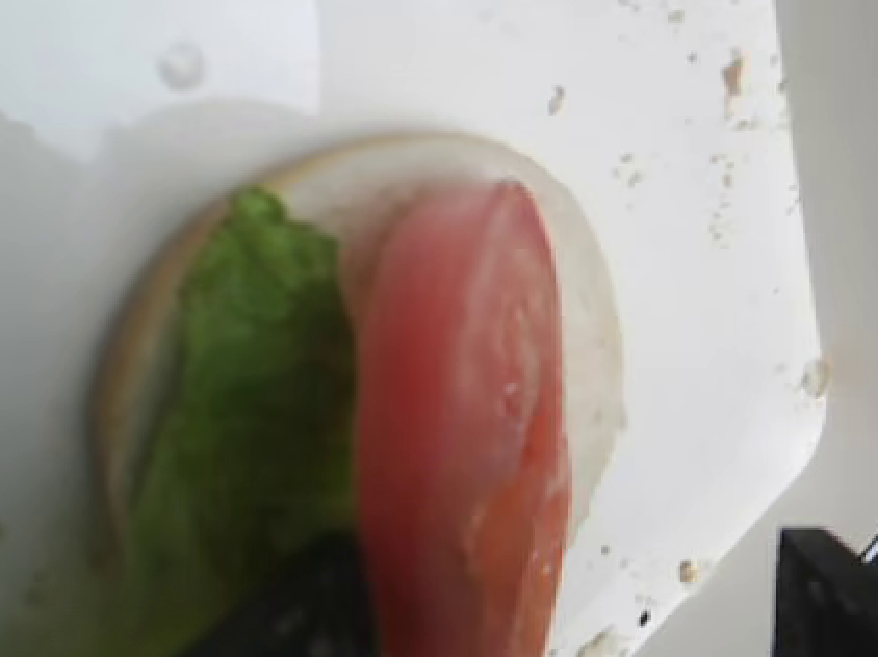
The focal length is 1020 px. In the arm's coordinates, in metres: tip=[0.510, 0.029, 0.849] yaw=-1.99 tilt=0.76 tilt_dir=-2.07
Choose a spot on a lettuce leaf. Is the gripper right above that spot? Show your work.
Lettuce leaf: pixel (244, 416)
Where the gripper would land: (374, 471)
Gap right in the picture ~ -0.018 m
Gap up in the picture ~ 0.016 m
Picture right, in the arm's axes = (cos(yaw), sin(yaw)) = (cos(-1.99), sin(-1.99)) = (-0.407, -0.913)
Picture up, in the arm's axes = (-sin(yaw), cos(yaw)) = (0.913, -0.407)
Move = gap right * picture right + gap up * picture up = -0.018 * (-0.407, -0.913) + 0.016 * (0.913, -0.407) = (0.022, 0.010) m
Goal = tip + move = (0.510, 0.029) + (0.022, 0.010) = (0.532, 0.039) m
Distance to move = sqrt(0.022**2 + 0.010**2) = 0.024 m
Lined up (within 0.02 m)? 0.024 >= 0.02, so no
